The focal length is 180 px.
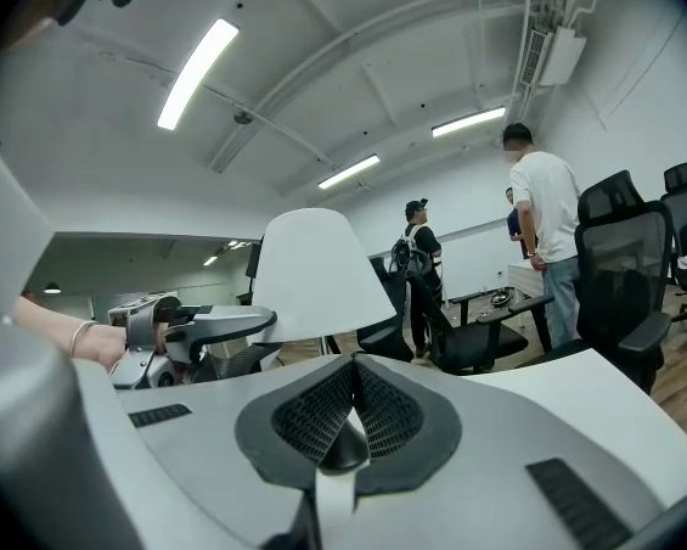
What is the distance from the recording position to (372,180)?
12.590ft

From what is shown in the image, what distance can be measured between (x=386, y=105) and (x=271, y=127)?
1.773 m

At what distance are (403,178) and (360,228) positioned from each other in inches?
60.39

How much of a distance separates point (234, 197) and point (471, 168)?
4.794 m

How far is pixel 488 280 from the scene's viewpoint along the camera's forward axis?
3160 millimetres

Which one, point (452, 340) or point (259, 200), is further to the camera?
point (259, 200)

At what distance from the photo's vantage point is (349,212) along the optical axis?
4.488 metres

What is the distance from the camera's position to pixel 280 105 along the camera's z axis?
187.0 centimetres

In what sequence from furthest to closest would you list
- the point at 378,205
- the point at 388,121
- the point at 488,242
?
1. the point at 378,205
2. the point at 488,242
3. the point at 388,121

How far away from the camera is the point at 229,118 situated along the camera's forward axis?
1900mm

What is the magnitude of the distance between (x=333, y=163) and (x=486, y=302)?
369.8 centimetres

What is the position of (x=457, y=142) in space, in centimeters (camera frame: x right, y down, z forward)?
(218.3, -253.9, 270.3)

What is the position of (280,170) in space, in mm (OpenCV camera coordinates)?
(-1362, -2179, 3500)

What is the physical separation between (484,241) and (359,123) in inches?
129.03

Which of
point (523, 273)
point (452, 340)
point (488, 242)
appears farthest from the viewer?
point (488, 242)

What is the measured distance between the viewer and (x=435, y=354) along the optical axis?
1.048 m

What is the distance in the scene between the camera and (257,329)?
17.4cm

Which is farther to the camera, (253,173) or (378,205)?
(378,205)

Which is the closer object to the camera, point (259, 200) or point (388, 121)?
point (388, 121)

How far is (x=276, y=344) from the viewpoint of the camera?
191mm

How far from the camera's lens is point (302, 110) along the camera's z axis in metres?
2.104

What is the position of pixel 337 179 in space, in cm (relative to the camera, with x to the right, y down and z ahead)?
(-12.6, -175.5, 316.4)

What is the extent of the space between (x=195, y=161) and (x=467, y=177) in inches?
204.87
